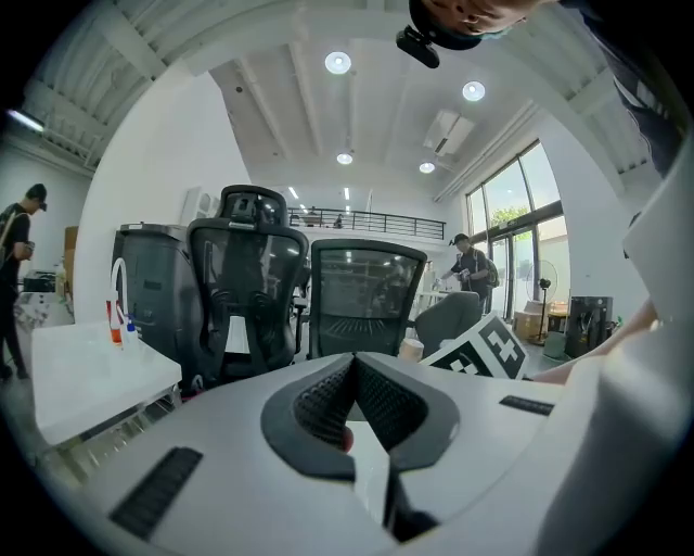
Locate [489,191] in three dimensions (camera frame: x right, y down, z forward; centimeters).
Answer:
(429.9, -254.3, 375.3)

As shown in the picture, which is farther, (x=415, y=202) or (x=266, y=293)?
(x=415, y=202)

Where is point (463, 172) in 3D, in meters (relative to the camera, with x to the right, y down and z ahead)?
(3.527, -3.158, 3.925)

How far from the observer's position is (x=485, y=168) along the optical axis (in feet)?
11.070

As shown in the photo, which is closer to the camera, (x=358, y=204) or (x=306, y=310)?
(x=306, y=310)

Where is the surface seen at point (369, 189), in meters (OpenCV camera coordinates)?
(0.757, -3.132, 5.576)

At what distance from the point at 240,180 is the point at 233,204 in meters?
2.738

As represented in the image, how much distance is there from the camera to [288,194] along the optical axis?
5.577m

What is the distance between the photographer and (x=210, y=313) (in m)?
0.582

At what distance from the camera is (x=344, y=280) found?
2.159ft

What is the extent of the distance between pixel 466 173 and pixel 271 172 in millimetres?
6475

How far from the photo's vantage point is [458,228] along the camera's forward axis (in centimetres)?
505.9

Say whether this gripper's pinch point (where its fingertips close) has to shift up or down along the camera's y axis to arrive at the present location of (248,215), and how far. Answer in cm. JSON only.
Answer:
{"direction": "up", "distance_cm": 26.2}

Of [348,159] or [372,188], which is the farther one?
[372,188]

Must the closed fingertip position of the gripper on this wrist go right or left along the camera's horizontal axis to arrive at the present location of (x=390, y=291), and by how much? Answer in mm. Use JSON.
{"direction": "right", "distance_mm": 174}

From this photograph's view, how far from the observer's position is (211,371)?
1.681ft

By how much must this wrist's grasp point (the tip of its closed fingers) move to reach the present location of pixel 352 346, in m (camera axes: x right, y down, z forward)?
(0.012, 0.272, 0.593)

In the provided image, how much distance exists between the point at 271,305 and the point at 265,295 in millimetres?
54

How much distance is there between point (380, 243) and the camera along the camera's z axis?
594mm

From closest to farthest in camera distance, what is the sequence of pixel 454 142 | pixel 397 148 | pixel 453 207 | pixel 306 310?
pixel 306 310, pixel 454 142, pixel 397 148, pixel 453 207

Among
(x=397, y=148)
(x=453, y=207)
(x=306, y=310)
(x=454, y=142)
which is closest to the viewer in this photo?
(x=306, y=310)

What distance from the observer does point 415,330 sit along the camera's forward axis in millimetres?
790

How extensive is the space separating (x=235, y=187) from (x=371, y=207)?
5.787m

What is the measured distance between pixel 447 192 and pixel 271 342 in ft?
22.361

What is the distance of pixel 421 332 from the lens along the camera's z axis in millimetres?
774

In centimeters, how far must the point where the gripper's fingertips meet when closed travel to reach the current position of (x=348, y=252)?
51.9

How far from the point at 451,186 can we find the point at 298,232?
6258 mm
